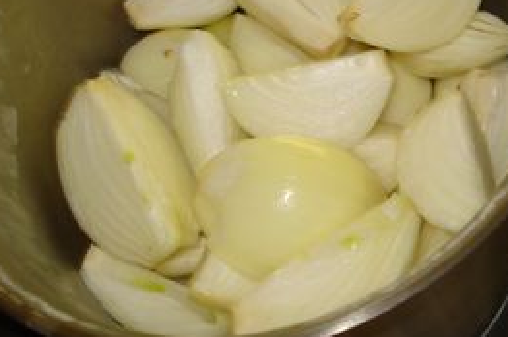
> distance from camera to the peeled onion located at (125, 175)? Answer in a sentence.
It's 480mm away.
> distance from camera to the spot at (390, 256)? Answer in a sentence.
It's 459mm away.
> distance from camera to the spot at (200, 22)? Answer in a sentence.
It's 545mm away.
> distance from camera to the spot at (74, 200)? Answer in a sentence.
It's 488mm away.
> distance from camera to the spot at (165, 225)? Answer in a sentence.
It's 476mm away.
